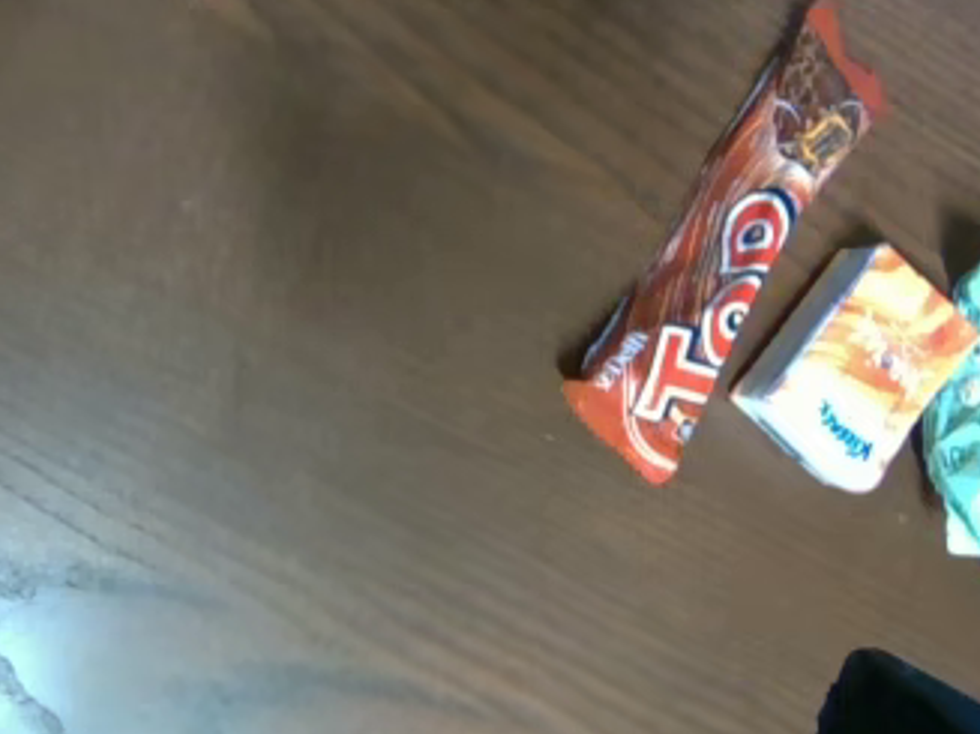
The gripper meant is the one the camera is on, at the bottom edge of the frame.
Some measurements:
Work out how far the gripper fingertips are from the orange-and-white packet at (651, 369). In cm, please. 25.7 cm
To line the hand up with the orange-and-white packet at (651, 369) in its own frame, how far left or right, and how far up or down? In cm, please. right 10.0 cm and down 7.6 cm
